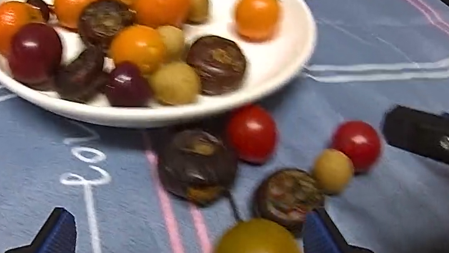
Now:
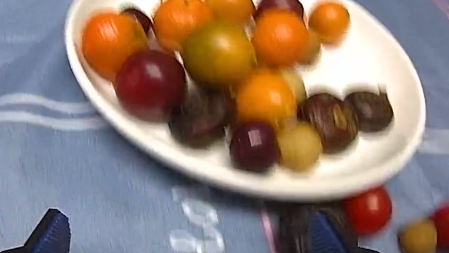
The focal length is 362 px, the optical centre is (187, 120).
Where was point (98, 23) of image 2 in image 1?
[0, 13]
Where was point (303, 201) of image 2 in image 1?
[179, 129]
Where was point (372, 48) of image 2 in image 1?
out of view
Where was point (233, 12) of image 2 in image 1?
out of view
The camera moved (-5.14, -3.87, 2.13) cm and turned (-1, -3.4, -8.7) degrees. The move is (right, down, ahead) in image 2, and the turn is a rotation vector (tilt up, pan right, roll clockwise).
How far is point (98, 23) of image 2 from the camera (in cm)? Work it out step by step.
In image 1: (0, 13)
Lens distortion: too large to triangulate
Depth: about 19.8 cm
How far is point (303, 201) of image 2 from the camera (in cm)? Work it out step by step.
In image 1: (179, 129)
Lens distortion: too large to triangulate
Depth: about 17.1 cm
